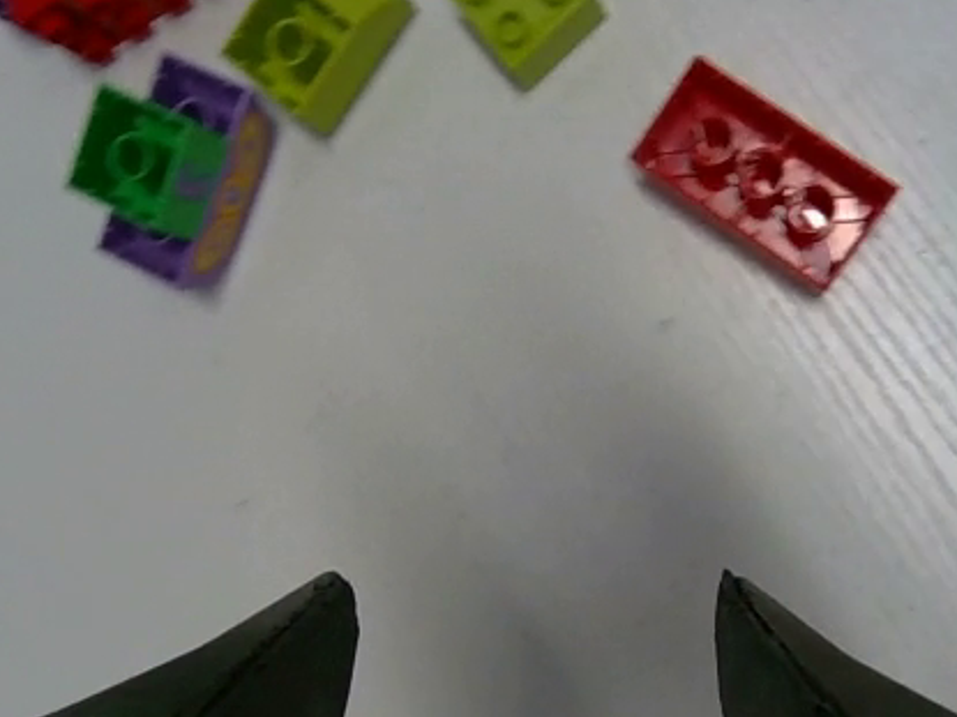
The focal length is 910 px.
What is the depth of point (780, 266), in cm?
24.5
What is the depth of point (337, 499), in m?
0.295
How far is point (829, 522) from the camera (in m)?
0.262
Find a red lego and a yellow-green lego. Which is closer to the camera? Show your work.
Red lego: at (748, 164), depth: about 23.6 cm
Yellow-green lego: at (323, 21), depth: about 26.2 cm
Depths: 23.6 < 26.2
Answer: red lego
